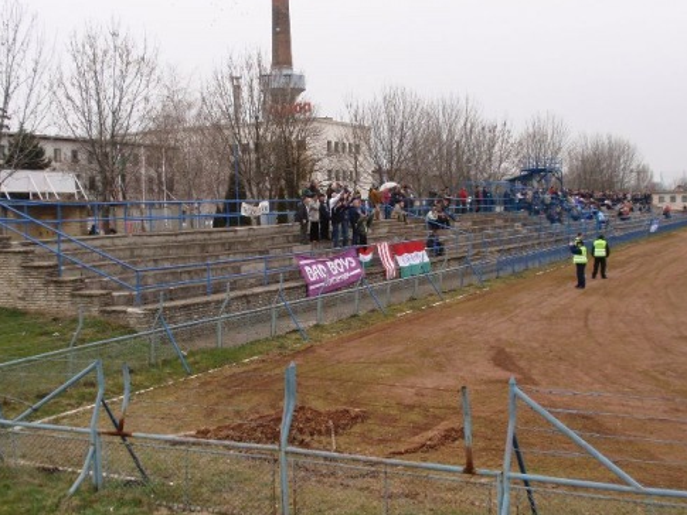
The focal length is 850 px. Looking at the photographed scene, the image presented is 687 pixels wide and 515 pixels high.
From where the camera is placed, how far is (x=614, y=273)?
3717 cm

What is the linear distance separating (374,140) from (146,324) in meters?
34.4

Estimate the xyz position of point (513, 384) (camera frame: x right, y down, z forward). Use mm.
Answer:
(1600, 1194, 8004)

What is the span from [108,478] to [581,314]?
714 inches

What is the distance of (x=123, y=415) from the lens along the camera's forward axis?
32.0 ft

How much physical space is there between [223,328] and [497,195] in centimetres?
3367

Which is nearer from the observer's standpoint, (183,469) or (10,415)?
(183,469)

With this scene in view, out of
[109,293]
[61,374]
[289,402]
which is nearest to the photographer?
[289,402]

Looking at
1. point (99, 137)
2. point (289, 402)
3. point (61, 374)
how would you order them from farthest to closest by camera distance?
point (99, 137) → point (61, 374) → point (289, 402)

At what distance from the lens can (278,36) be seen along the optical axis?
62.9m

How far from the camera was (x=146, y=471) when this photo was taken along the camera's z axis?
1025cm

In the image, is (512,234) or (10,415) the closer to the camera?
(10,415)

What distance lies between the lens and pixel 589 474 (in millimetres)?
10521

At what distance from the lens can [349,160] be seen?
191ft

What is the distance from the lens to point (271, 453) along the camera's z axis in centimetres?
1038

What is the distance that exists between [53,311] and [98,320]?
5.60 feet

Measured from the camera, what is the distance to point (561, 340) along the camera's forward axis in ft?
69.0

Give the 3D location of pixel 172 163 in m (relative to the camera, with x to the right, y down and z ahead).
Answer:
(-9.43, -5.18, 46.50)

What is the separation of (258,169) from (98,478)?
29.2 metres

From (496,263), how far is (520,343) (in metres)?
15.6

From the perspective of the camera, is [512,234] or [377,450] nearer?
[377,450]

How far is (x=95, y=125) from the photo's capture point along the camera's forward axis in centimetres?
3299

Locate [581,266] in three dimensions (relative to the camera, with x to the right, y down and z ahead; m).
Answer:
(8.67, 0.33, 31.02)
